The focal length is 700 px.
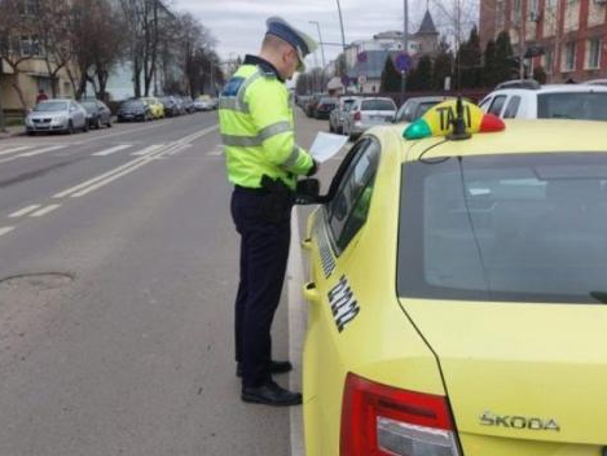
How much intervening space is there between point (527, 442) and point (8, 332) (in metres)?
4.21

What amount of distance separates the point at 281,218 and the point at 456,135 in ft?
3.75

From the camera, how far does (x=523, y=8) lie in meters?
32.8

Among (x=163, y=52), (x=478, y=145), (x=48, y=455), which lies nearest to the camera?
(x=478, y=145)

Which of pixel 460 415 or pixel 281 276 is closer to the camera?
pixel 460 415

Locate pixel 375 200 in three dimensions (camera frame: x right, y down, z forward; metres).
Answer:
(0.26, -0.10, 2.51)

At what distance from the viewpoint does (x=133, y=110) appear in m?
47.6

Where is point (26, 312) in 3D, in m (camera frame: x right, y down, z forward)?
(-2.15, 0.66, 5.38)

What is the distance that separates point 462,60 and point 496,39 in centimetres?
349

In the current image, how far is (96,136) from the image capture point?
2951 cm

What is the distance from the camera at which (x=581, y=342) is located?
1745 mm

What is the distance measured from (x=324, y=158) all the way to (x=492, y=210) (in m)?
1.36

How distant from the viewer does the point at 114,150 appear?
70.4ft

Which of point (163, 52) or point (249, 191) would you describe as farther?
point (163, 52)

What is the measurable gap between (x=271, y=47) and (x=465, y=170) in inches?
54.4

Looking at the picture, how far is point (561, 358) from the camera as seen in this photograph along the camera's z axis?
169cm

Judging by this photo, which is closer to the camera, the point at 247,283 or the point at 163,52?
the point at 247,283

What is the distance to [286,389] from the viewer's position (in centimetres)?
398

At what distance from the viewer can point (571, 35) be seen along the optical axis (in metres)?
36.5

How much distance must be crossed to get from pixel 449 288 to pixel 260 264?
1674mm

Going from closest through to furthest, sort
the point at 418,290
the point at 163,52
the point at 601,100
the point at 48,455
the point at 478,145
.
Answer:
the point at 418,290 → the point at 478,145 → the point at 48,455 → the point at 601,100 → the point at 163,52

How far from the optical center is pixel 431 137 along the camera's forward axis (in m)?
2.85

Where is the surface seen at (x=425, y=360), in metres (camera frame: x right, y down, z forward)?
(0.30, 0.33, 1.73)
